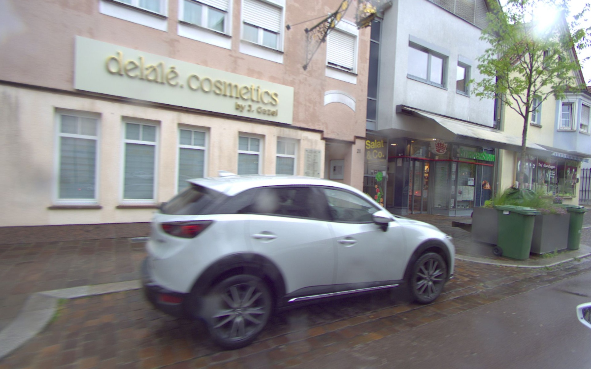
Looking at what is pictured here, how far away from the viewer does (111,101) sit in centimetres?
631

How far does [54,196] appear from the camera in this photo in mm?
6050

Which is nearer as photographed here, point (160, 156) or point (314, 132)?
point (160, 156)

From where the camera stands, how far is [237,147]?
803 centimetres

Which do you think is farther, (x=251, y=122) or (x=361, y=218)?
(x=251, y=122)

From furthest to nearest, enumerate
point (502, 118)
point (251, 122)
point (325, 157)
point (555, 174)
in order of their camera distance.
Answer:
point (555, 174), point (502, 118), point (325, 157), point (251, 122)

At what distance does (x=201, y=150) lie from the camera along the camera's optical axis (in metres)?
7.57

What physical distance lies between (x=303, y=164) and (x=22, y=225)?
638 cm

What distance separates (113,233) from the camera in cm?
644

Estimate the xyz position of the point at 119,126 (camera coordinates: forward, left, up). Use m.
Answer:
(6.56, 3.86, 1.25)

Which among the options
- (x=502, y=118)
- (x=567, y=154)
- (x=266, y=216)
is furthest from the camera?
(x=567, y=154)

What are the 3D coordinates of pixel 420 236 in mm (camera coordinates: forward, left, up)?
(3799, -1536, -605)

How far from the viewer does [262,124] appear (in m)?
8.19

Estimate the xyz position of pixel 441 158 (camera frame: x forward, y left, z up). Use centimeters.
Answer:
(1292, -614, 114)

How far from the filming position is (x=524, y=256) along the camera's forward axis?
6.31 meters

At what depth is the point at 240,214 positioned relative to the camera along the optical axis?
2769mm

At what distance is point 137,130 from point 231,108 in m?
2.22

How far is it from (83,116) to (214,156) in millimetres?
2754

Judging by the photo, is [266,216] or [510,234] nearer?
[266,216]

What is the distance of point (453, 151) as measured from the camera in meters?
12.8

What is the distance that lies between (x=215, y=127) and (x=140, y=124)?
1647 mm

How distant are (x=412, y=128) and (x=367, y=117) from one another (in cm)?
165

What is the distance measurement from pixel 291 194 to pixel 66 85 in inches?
220
